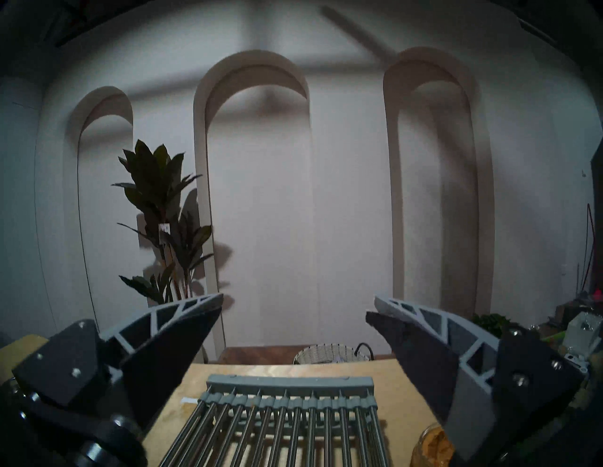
camera-nearest of the rack at x=287, y=419 and pixel x=197, y=15: The rack at x=287, y=419
pixel x=419, y=223 distance from lens: 1.68 meters
Euclidean the rack at x=287, y=419–pixel x=166, y=112: 1.86 meters
pixel x=356, y=124 depth value: 1.44 meters
camera-to-pixel x=378, y=412 distance: 0.31 meters
camera-to-pixel x=223, y=83 distance: 1.63 meters
